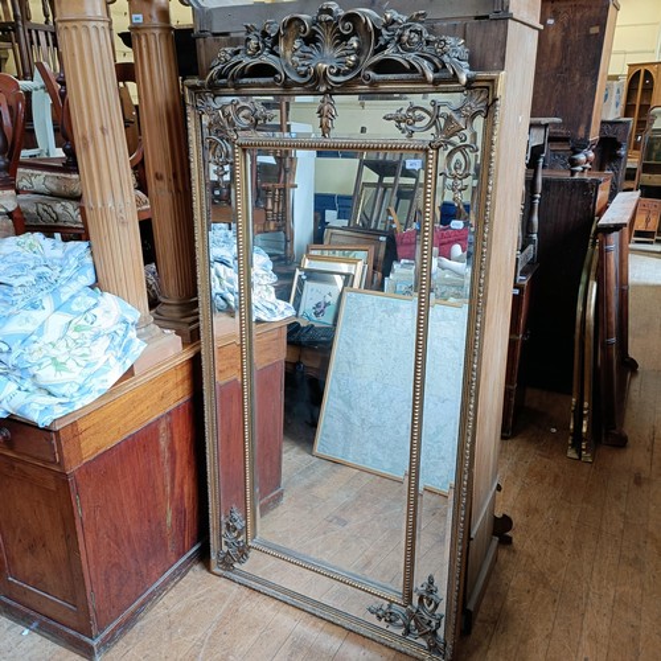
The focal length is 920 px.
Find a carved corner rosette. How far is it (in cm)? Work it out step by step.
Position in the image: (448, 135)
Opposite edges: (438, 102), (466, 216)
Size in the image = √((466 − 438)² + (216 − 102)²) = 117 px
True size ≈ 29.3 cm
Distance from the camera = focal length × true size ÷ size in the image = 920 × 29.3 ÷ 117 = 230.4 cm
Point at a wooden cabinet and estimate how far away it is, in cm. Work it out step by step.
Position in the image: (559, 274)
Opposite edges: (544, 388), (575, 179)
Size in the image = √((575 − 544)² + (388 − 179)²) = 211 px
True size ≈ 100.2 cm
Distance from the camera = focal length × true size ÷ size in the image = 920 × 100.2 ÷ 211 = 436.9 cm
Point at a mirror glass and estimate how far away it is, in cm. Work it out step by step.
Position in the image: (340, 344)
Opposite edges: (340, 98), (340, 622)
Size in the image = 622 − 98 = 524 px
True size ≈ 152.9 cm
Distance from the camera = focal length × true size ÷ size in the image = 920 × 152.9 ÷ 524 = 268.5 cm
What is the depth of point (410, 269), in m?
2.51
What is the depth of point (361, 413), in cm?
279.9
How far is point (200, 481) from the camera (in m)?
3.08
